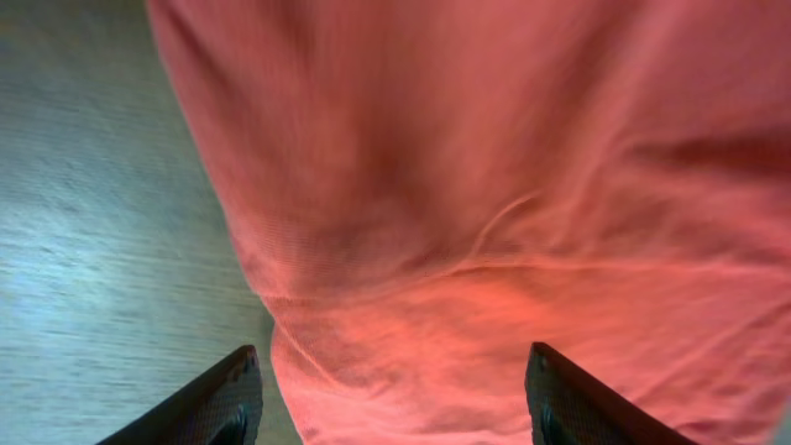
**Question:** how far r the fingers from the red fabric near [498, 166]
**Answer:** 59 mm, roughly.

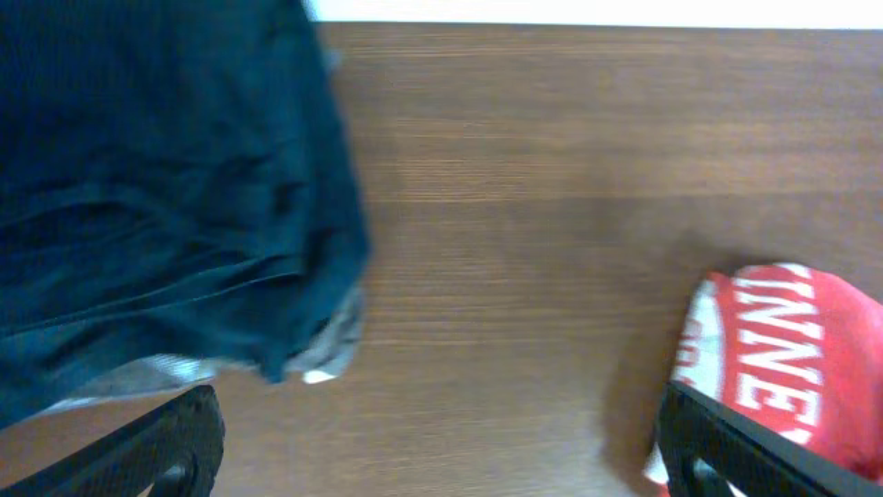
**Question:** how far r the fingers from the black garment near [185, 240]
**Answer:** 203 mm, roughly.

